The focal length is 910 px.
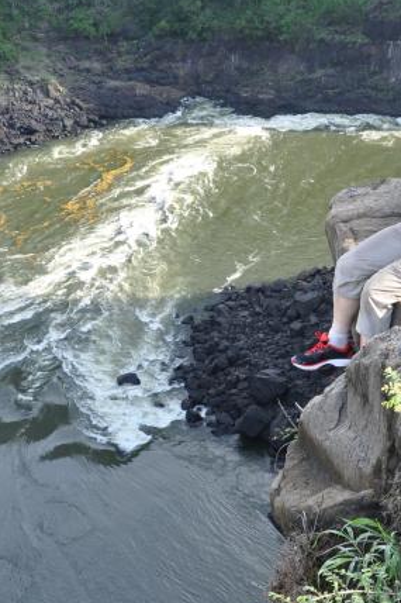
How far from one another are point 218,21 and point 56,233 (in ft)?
48.9

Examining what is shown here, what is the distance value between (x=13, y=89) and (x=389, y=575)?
94.6ft

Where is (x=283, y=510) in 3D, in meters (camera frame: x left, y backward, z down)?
(-0.60, -6.55, 1.53)

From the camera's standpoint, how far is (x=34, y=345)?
56.1 ft

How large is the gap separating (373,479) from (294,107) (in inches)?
1039

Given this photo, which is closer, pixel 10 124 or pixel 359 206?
pixel 359 206

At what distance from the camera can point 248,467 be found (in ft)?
43.7

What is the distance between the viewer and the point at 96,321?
57.9 feet

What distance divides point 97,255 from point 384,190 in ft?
30.8

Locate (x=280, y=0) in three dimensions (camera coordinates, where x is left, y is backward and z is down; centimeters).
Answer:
(-294, -3411, -1089)

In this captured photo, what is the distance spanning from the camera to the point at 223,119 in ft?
99.6

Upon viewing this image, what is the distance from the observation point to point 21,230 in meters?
22.7

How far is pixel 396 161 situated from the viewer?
25.3 meters

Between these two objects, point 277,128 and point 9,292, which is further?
point 277,128

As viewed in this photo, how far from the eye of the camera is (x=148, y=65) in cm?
3367

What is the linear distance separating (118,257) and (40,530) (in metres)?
8.67

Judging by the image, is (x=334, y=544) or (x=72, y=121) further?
(x=72, y=121)

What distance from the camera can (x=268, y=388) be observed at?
13694 millimetres

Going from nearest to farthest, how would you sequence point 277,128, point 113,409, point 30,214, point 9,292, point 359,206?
point 359,206
point 113,409
point 9,292
point 30,214
point 277,128

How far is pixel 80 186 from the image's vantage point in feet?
82.4

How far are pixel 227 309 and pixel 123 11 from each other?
21.8 m

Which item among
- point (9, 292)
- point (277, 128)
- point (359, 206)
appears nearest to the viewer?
point (359, 206)

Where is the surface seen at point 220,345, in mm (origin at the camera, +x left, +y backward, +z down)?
(-339, -15673, 763)
